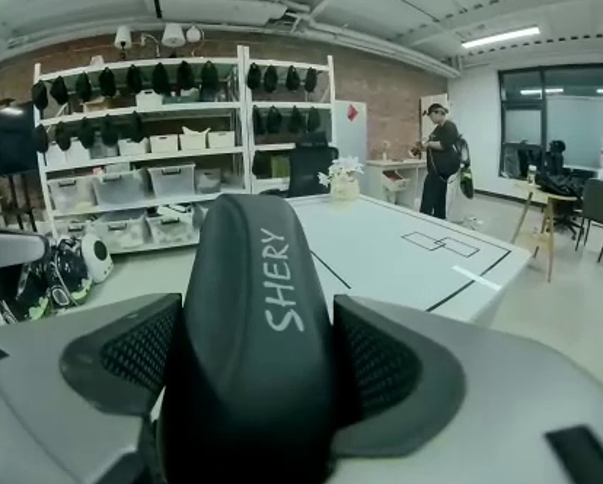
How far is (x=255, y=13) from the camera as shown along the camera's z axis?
1539mm

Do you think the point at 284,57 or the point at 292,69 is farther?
the point at 284,57

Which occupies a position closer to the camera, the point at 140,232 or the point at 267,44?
the point at 140,232

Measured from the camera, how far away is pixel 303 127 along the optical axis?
2005 millimetres

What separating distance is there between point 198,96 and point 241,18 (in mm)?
1194

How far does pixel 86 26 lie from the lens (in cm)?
91.0

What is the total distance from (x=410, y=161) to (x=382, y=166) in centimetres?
77.2

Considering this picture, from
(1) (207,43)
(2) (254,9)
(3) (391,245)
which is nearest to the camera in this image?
(3) (391,245)

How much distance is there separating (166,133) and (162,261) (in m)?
1.395

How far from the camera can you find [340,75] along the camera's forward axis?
8.679 feet

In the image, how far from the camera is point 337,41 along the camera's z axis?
2255mm

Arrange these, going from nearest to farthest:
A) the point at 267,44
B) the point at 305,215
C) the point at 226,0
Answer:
the point at 305,215, the point at 226,0, the point at 267,44

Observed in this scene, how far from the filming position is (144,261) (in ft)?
5.936

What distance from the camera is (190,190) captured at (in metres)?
1.805

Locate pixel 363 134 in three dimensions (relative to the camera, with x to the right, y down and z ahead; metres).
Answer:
(0.796, -1.259, 2.461)

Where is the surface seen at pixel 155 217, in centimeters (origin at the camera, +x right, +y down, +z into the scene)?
(-128.3, -16.2, 167.5)

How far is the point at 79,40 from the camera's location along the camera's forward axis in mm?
994

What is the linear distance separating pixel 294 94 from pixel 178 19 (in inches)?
66.74

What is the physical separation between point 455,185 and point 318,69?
136.75 inches

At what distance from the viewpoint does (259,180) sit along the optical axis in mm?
2248

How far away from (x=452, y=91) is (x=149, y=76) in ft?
18.057

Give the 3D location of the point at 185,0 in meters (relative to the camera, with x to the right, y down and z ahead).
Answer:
(-1.022, -2.246, 1.087)

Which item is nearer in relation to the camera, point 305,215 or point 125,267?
point 305,215
